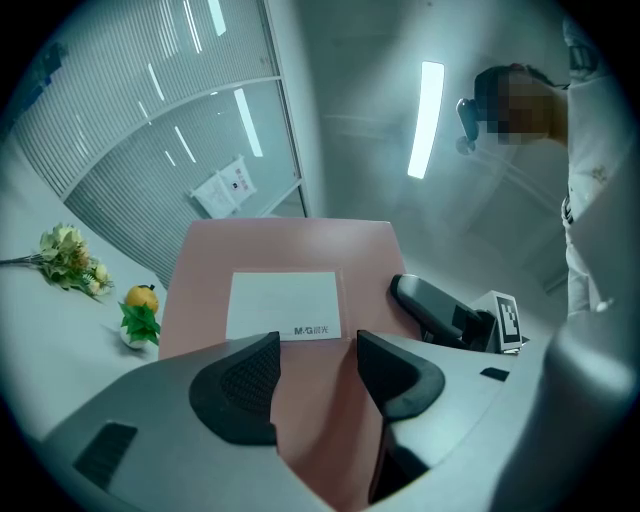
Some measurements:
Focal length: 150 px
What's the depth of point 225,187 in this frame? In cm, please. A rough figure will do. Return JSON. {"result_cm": 98}
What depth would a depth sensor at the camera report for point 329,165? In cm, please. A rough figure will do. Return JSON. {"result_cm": 218}
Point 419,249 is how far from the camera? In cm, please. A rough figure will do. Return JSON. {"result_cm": 245}
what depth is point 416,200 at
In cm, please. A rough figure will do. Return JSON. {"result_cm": 208}
